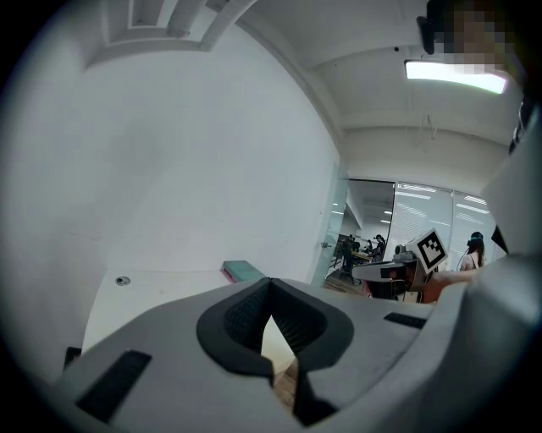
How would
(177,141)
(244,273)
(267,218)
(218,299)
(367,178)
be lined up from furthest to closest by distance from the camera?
(367,178), (267,218), (244,273), (177,141), (218,299)

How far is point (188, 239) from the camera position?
59.2 centimetres

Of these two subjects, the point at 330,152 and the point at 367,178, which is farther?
the point at 367,178

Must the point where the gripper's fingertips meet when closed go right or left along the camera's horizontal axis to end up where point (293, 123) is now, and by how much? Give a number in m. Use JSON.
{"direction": "right", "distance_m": 0.186}

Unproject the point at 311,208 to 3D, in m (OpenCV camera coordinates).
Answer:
(0.460, -0.092, 1.449)

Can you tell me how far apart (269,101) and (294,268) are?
1644mm

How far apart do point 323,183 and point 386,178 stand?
1.56m

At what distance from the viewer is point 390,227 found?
1745mm

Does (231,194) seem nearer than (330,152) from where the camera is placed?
Yes

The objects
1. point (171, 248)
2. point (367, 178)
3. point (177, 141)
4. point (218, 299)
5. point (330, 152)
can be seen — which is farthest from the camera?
point (367, 178)

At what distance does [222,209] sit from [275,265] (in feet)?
2.48

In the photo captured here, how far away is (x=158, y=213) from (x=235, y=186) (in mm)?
432

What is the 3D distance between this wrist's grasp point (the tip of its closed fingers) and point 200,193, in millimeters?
635

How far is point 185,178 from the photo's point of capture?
0.53 meters

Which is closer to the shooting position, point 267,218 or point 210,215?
point 210,215

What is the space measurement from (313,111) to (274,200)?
1208 mm

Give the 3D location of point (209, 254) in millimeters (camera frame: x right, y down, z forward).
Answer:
(-363, 222, 689)

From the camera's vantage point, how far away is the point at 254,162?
792mm

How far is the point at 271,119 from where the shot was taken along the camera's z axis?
0.81m

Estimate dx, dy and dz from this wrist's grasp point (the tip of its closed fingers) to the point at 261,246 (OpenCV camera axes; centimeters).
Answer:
(-9.0, 18.3, 86.9)

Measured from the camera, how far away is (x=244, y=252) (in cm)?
86.8

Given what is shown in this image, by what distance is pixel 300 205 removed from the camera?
1269mm

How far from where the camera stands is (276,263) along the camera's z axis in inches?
45.83

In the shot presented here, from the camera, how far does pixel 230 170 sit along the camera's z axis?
69.0 centimetres

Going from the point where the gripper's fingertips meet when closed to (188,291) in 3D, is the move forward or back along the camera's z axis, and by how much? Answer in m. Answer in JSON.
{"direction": "forward", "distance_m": 0.357}

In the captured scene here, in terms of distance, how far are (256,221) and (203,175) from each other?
18.01 inches

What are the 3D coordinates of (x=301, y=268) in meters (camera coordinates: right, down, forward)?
(0.393, 0.683, 1.574)
